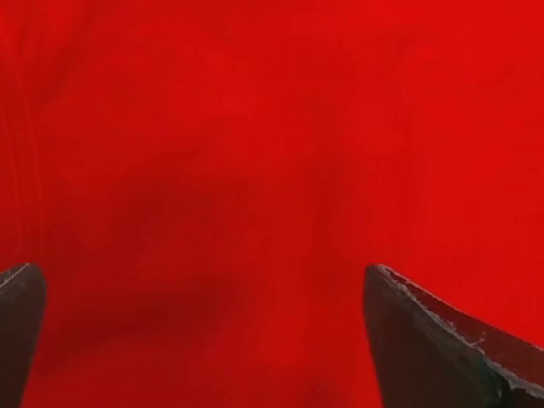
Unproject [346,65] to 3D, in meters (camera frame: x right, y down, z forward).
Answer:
(0.031, -0.059, 0.243)

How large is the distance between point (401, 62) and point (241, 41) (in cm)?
7.5

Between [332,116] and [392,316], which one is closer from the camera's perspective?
[392,316]

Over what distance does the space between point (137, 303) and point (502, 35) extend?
0.209 metres

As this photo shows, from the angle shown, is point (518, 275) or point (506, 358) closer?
point (506, 358)

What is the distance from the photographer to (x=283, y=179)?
9.06 inches

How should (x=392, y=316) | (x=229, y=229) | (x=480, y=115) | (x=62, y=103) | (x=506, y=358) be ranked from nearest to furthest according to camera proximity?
(x=506, y=358) < (x=392, y=316) < (x=62, y=103) < (x=229, y=229) < (x=480, y=115)

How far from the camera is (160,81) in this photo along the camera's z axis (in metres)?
0.211

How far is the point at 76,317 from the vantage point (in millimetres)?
199

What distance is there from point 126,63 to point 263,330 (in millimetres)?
114

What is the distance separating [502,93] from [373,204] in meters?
0.090

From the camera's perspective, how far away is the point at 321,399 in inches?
9.21

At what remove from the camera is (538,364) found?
0.283ft

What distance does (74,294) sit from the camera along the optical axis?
0.199 m

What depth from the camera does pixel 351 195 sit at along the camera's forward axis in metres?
0.242

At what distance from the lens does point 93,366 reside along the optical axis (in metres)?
0.201

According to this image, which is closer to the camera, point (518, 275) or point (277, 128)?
point (277, 128)

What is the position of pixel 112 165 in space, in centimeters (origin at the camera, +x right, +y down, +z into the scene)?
(-5.8, -1.4, 20.5)

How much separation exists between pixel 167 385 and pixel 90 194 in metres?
0.076

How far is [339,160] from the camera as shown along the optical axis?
240mm

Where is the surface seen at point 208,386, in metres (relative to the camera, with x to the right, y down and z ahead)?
(-0.024, 0.069, 0.217)

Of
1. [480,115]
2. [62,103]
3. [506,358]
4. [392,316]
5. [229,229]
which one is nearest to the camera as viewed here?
[506,358]

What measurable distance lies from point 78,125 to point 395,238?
0.139 metres
